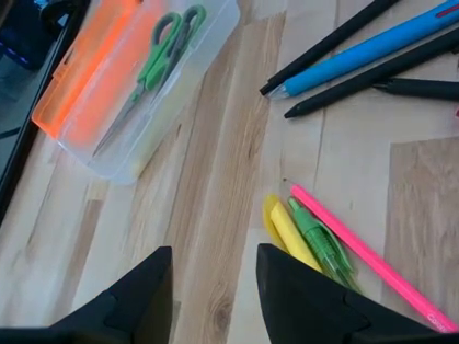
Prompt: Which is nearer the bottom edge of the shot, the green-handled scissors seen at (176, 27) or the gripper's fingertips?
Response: The gripper's fingertips

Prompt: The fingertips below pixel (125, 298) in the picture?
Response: Nope

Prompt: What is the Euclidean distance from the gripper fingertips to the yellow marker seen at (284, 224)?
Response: 128 mm

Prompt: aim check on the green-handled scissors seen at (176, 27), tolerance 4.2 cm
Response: Nope

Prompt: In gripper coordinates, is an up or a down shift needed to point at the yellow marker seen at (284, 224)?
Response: Down

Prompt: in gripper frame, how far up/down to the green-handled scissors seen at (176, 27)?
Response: 101 mm up

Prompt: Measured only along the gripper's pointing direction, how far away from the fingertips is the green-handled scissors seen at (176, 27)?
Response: 326 mm

